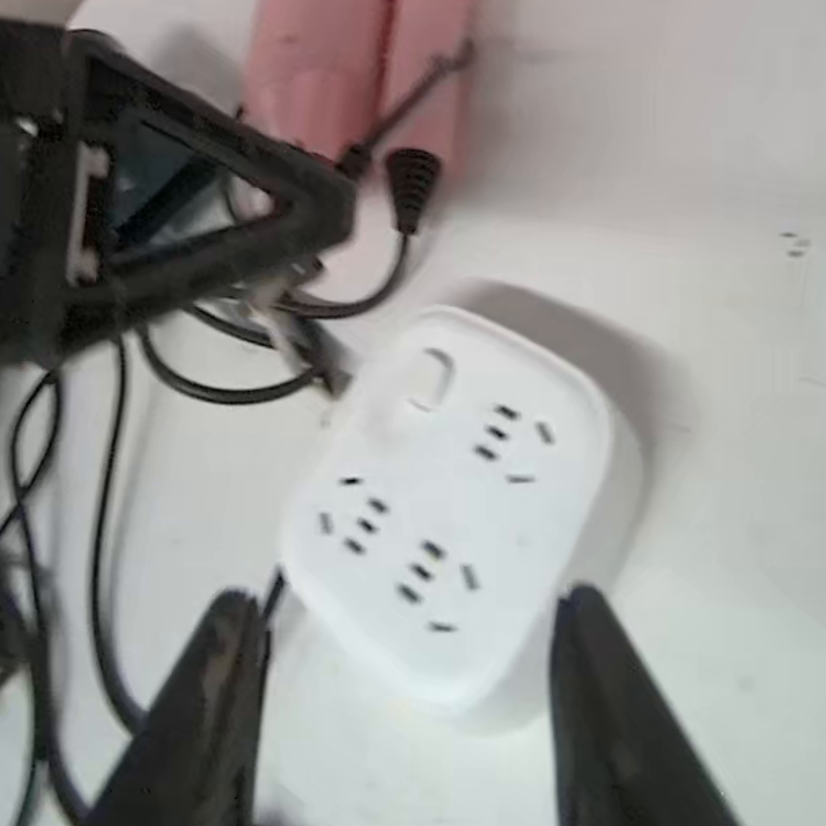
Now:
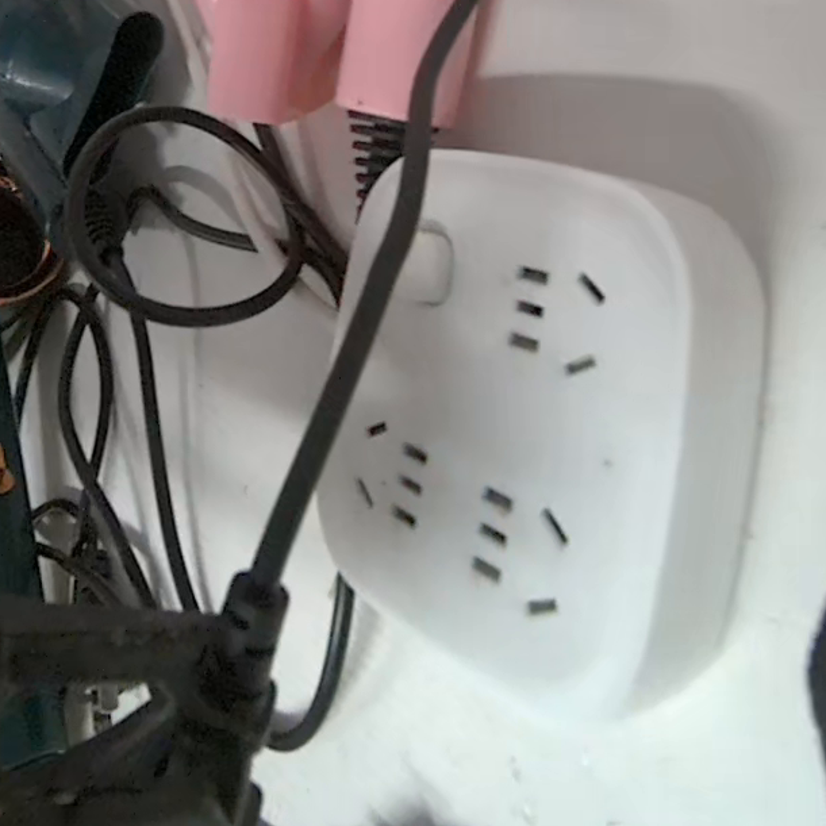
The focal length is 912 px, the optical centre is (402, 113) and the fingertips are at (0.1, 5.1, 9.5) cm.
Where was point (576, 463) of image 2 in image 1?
[499, 538]
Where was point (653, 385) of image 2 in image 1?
[568, 502]
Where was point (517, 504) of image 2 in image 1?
[446, 556]
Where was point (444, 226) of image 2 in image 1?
[451, 359]
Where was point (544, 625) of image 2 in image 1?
[441, 639]
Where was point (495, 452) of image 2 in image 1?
[441, 519]
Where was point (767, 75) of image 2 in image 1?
[661, 328]
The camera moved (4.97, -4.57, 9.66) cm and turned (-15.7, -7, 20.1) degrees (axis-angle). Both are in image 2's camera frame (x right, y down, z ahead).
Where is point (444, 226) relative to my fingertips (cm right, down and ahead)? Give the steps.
Same point in image 1: (451, 359)
Lens distortion: small, but non-square pixels can throw off triangulation
Depth by eye ≈ 20.7 cm
Right of the camera ≈ 0.9 cm
Down from the camera ≈ 2.4 cm
Offset = (right, down, depth) - fingertips = (0.9, 2.4, 20.7) - (0.1, 5.1, 9.5) = (0.8, -2.7, 11.2) cm
Would the fingertips close on that exact spot? no
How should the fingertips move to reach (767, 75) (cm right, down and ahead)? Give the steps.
Same point in image 1: (661, 328)
Lens distortion: small, but non-square pixels can throw off triangulation
Depth by eye ≈ 18.8 cm
Right of the camera = (x - centre x) * depth / focal length = (767 - 402) * 18.8 / 912 = 7.5 cm
Down from the camera = (y - centre y) * depth / focal length = (75 - 113) * 18.8 / 912 = -0.8 cm
Offset = (right, down, depth) - fingertips = (7.5, -0.8, 18.8) - (0.1, 5.1, 9.5) = (7.4, -5.9, 9.3) cm
Would the fingertips close on that exact spot? no
